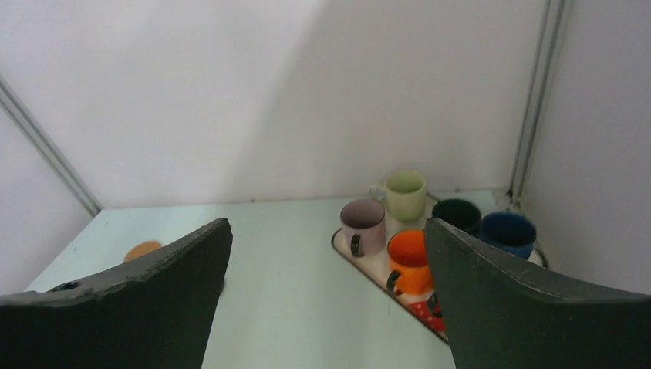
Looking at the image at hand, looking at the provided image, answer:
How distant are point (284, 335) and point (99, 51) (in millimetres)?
708

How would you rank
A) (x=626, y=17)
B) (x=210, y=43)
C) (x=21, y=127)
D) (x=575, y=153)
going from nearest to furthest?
(x=626, y=17)
(x=575, y=153)
(x=210, y=43)
(x=21, y=127)

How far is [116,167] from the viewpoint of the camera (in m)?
0.908

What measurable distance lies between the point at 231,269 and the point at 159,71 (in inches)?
18.20

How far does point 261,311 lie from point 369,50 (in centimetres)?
54.8

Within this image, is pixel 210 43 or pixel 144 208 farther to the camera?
pixel 144 208

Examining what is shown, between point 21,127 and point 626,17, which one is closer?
point 626,17

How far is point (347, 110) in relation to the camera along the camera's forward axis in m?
0.735

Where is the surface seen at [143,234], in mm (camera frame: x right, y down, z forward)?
(-484, 132, 877)

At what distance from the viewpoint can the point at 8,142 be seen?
2.680ft

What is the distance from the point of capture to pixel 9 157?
2.673ft

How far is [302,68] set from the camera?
2.261 ft

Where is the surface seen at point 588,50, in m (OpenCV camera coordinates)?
(0.407, -0.207, 0.504)

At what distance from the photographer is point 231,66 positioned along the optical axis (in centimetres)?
70.3

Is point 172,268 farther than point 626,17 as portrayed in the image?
No

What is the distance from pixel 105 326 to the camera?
6.7 centimetres

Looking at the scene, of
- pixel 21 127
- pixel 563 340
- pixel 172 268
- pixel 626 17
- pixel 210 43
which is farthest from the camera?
pixel 21 127

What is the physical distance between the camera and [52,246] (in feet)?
2.940

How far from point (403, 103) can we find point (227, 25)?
15.42 inches

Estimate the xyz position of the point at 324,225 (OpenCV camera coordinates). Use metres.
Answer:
(-0.003, 0.096, 0.785)

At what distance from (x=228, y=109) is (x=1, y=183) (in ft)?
1.907

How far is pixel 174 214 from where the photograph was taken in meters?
0.922

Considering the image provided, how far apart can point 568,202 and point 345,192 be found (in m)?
0.477
